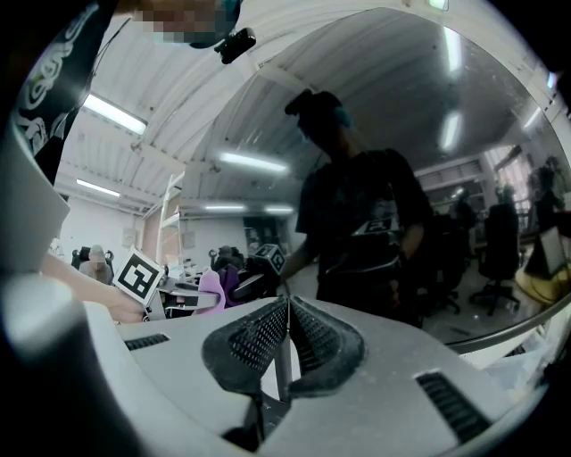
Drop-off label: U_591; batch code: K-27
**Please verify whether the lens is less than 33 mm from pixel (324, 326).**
No

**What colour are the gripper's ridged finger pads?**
Black

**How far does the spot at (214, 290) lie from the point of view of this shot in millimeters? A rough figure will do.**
About 244 mm.

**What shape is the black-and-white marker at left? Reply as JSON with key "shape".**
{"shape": "square"}

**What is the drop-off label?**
The drop-off label is U_591.

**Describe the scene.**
A gripper with its jaws close together is seen in front of a large dark, shiny surface that reflects a person in dark clothing. Around it is a bright indoor workspace with strip lights on a white ceiling, office chairs and other people in the background.

